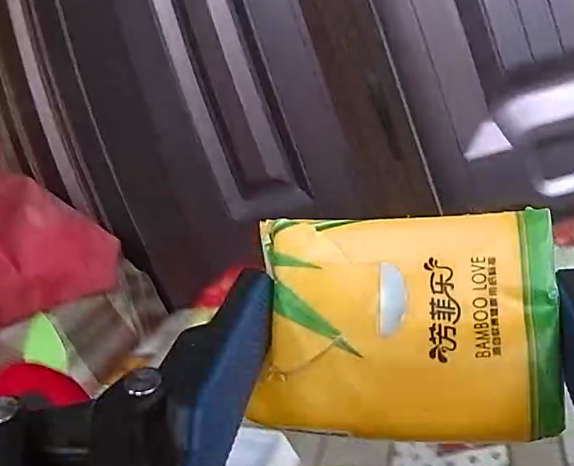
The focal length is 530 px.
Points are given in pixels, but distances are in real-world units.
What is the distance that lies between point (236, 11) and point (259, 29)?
6.5 cm

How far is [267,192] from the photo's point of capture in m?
1.149

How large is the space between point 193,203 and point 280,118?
0.322 metres

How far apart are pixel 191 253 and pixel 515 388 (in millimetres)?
1184

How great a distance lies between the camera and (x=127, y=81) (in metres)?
1.135

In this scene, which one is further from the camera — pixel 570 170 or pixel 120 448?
pixel 570 170

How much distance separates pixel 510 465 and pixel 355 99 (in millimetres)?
623

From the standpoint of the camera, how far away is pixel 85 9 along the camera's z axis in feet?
3.373

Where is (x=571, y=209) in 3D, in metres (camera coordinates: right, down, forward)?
(0.546, -0.033, 0.912)

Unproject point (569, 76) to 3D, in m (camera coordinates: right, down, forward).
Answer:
(0.504, -0.275, 0.814)

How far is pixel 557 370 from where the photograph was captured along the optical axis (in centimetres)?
9.7

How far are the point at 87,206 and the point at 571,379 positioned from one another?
3.745 ft

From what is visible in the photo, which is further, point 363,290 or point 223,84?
point 223,84

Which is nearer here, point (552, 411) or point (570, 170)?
point (552, 411)

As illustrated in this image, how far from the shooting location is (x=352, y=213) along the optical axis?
1081 mm

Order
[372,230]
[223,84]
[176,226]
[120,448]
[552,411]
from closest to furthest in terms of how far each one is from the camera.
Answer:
[120,448], [552,411], [372,230], [223,84], [176,226]

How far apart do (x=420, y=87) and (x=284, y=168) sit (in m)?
0.339

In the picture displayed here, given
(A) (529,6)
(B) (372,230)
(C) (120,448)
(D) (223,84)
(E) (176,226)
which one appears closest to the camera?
(C) (120,448)

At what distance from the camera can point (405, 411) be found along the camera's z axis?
107mm

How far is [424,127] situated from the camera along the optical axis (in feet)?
3.127

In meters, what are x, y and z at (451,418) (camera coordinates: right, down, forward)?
(0.033, 0.041, 0.104)

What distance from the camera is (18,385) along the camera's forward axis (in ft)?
0.798

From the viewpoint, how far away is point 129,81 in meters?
1.146
